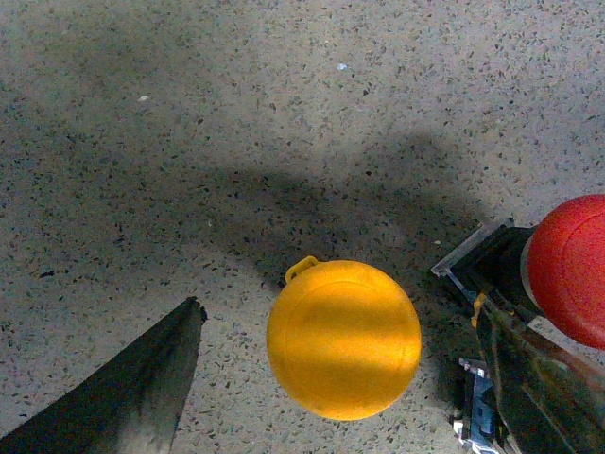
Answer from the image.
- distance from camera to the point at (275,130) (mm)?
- Roughly 179 mm.
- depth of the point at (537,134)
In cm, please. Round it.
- Roughly 18 cm.
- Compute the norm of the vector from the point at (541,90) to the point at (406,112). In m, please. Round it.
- Roughly 0.07 m.
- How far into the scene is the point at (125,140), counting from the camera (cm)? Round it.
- Roughly 18 cm.
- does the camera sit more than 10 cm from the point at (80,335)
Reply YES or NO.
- YES.
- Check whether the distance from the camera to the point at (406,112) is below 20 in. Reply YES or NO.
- YES.
